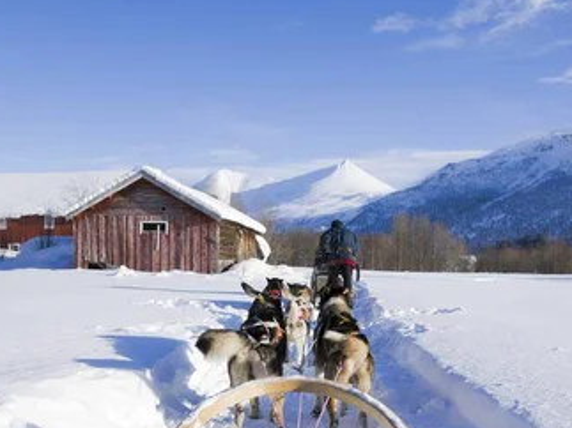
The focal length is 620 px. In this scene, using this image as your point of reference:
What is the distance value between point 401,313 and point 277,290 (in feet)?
14.2

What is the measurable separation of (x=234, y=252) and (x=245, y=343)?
81.0 feet

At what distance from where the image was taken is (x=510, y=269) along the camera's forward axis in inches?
2877

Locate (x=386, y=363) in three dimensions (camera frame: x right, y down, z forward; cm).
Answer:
(133, 198, 809)

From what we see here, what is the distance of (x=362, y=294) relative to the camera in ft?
58.9

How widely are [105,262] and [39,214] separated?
80.7 ft

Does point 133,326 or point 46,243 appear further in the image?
point 46,243

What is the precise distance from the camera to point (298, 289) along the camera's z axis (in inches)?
384

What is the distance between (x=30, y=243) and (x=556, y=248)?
63.0m

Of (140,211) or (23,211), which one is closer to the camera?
(140,211)

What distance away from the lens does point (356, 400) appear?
295cm

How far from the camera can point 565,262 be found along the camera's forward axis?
71.8m

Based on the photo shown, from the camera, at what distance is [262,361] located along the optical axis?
5.67 meters

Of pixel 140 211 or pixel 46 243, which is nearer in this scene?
pixel 140 211

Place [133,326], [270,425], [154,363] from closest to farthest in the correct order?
[270,425]
[154,363]
[133,326]

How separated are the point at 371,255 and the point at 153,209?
51.8m

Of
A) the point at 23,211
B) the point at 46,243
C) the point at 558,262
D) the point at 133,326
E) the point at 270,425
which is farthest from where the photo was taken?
the point at 558,262

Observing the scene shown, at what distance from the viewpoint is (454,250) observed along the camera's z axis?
3074 inches

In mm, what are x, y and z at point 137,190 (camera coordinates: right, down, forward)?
(-6496, -1018, 27082)

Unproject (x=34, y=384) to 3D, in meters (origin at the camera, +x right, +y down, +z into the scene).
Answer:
(-2.04, 1.39, 4.95)

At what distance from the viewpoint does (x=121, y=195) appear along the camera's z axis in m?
27.1

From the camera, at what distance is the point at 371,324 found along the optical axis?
11570mm

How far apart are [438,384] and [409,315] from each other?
211 inches
